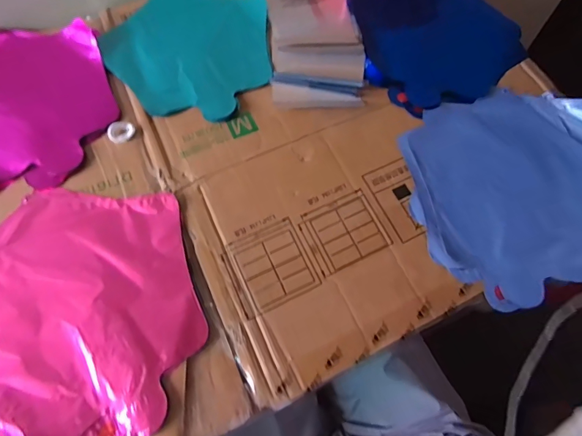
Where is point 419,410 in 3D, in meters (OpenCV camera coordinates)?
(0.156, 0.229, 0.505)

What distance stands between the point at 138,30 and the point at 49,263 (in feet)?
1.103

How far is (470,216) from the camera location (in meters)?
0.452

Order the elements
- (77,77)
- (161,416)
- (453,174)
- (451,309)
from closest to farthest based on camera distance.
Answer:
(161,416) → (451,309) → (453,174) → (77,77)

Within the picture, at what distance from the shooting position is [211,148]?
0.482 meters

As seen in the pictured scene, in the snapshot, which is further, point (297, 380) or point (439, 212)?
point (439, 212)

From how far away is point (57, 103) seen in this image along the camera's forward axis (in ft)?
1.668

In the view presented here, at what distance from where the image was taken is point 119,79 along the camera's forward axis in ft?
1.710

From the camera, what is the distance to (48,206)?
45.1cm

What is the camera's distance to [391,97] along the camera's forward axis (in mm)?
512

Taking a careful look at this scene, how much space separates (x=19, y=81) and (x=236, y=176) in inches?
12.72

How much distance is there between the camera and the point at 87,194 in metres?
0.460

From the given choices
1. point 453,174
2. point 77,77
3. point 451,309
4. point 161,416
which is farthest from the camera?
point 77,77

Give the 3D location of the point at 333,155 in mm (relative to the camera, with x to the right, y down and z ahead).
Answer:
(51, -76, 476)

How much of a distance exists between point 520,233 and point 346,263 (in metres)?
0.203

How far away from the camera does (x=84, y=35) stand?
21.21 inches

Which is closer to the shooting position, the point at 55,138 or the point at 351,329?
the point at 351,329

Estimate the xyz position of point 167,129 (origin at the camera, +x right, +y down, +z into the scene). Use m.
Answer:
(-0.150, -0.110, 0.493)

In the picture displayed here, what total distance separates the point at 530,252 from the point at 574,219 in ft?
0.259

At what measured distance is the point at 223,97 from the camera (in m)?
0.508

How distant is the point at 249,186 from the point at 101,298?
186 mm

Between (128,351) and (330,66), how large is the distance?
40.0 centimetres

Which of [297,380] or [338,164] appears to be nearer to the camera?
[297,380]
